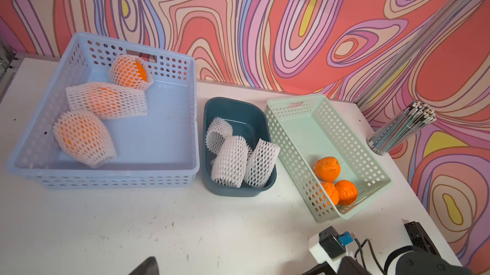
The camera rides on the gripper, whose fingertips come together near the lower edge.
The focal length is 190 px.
fingertip plane to the light blue basket @ [111, 179] - 0.207 m.
required lateral move for the light blue basket @ [111, 179] - Left.
